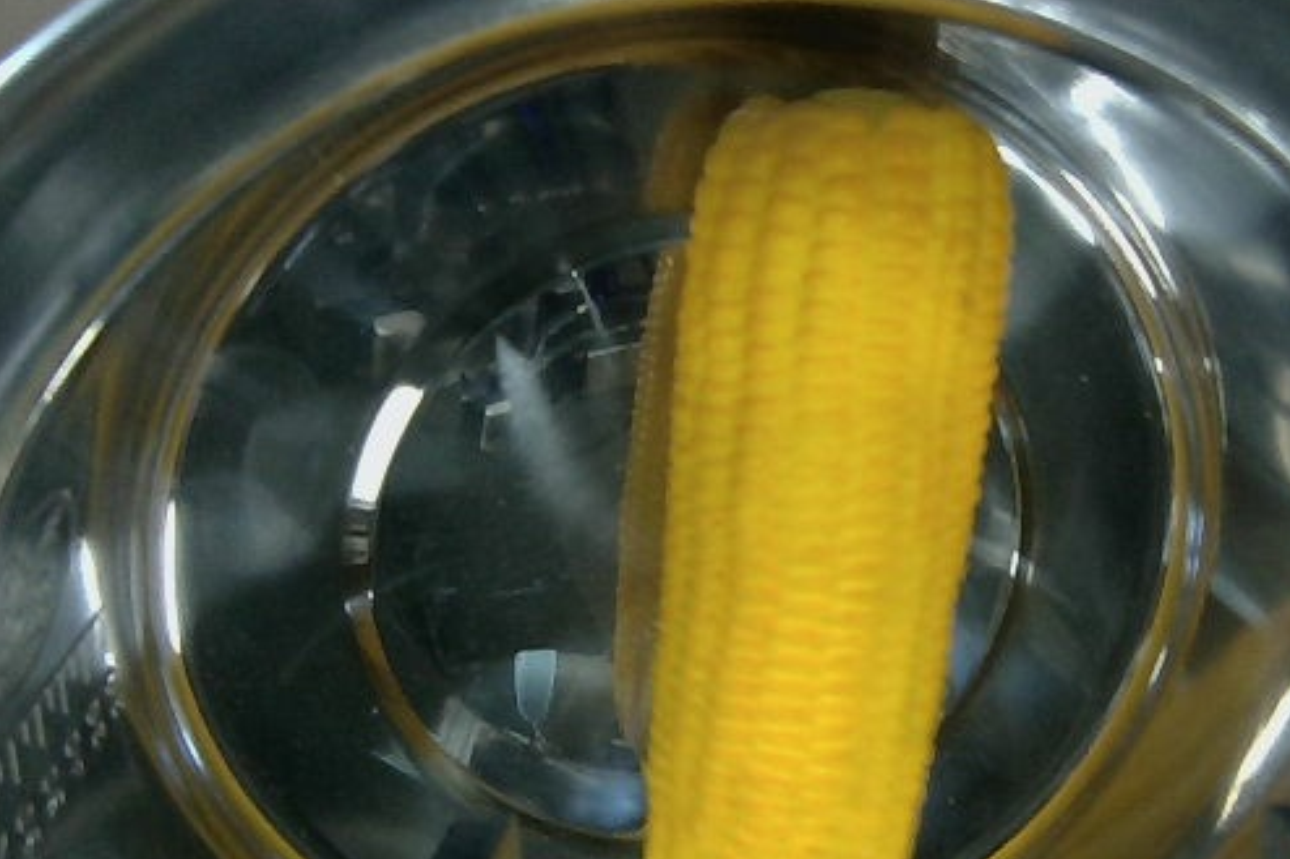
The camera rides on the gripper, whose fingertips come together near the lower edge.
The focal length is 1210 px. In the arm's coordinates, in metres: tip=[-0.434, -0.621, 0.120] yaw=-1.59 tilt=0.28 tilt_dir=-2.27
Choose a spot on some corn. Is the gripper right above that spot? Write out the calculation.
Corn: at (834, 366)
Where the gripper would land: (851, 781)
Error right in the picture ≈ -0.002 m
Error up in the picture ≈ 0.062 m
Picture right, in the arm's axes = (cos(yaw), sin(yaw)) = (cos(-1.59), sin(-1.59)) = (-0.019, -1.000)
Picture up, in the arm's axes = (-sin(yaw), cos(yaw)) = (1.000, -0.019)
Move = error right * picture right + error up * picture up = -0.002 * (-0.019, -1.000) + 0.062 * (1.000, -0.019) = (0.062, 0.001) m
New position = tip + move = (-0.434, -0.621) + (0.062, 0.001) = (-0.372, -0.620) m
Distance to move = sqrt(0.062^2 + 0.001^2) = 0.062 m
Lined up (within 0.02 m)? 0.062 >= 0.02, so no
